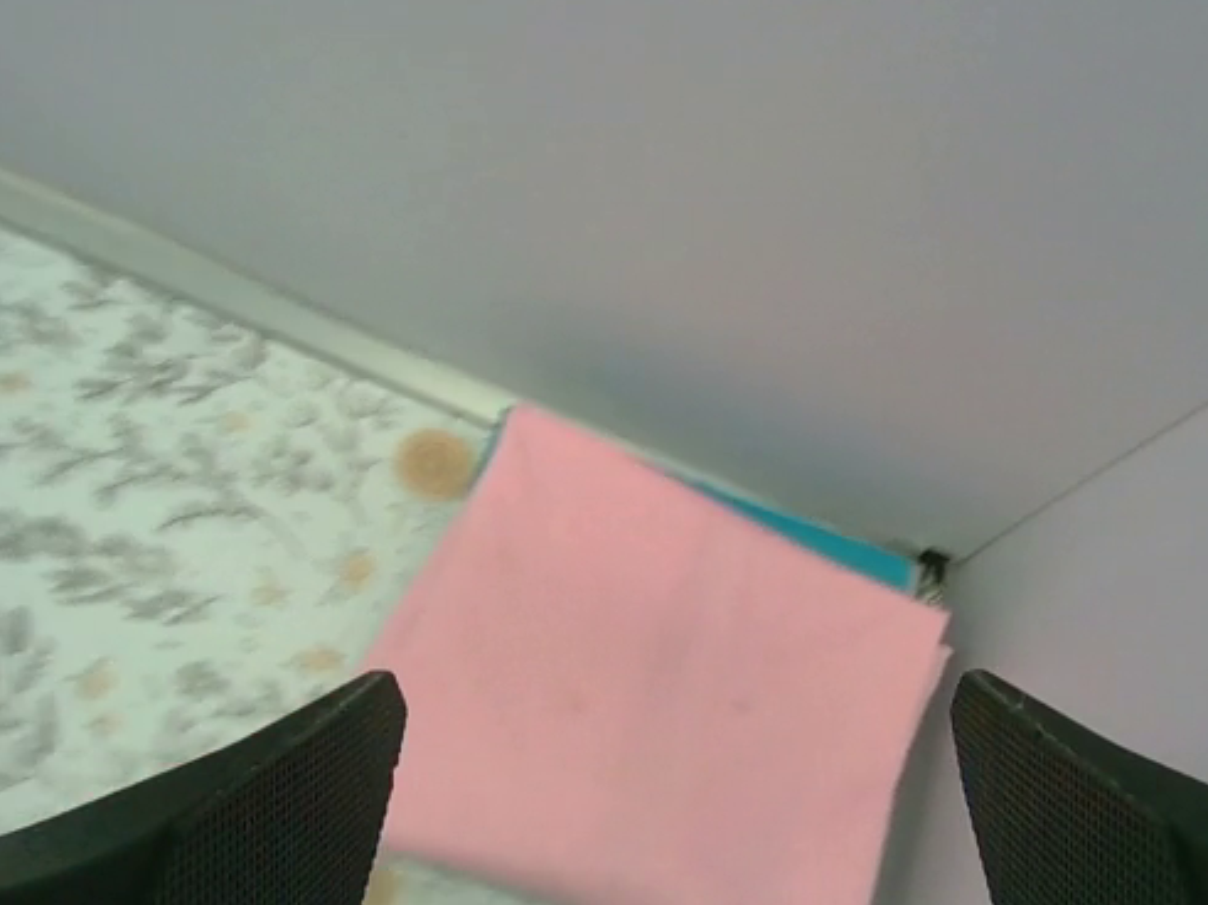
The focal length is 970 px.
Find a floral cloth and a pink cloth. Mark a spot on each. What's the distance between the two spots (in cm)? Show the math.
Floral cloth: at (168, 520), depth ~ 43.7 cm
Pink cloth: at (665, 704), depth ~ 44.3 cm
Offset in the image plane ~ 24.1 cm
Depth offset = 44.3 - 43.7 = 0.6 cm
Total distance = sqrt(offset in the image plane**2 + depth offset**2) = sqrt(24.1**2 + 0.6**2) = 24.1 cm
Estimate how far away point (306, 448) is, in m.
0.466
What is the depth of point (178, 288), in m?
0.475
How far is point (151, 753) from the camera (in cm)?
40.2
